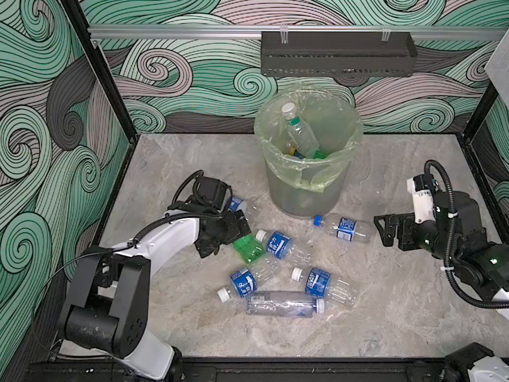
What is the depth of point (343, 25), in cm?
96.9
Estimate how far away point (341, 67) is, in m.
0.912
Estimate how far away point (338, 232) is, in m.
0.944
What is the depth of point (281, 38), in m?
0.955
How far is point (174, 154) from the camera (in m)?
1.187
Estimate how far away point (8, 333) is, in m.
0.724
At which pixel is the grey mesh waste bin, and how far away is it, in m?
(292, 198), 0.965 m
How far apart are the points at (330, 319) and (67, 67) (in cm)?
91.9
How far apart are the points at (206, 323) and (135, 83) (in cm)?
74.7
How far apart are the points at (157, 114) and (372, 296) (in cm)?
88.7
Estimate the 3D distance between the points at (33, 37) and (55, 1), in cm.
14.4
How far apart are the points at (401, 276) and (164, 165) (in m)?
0.782
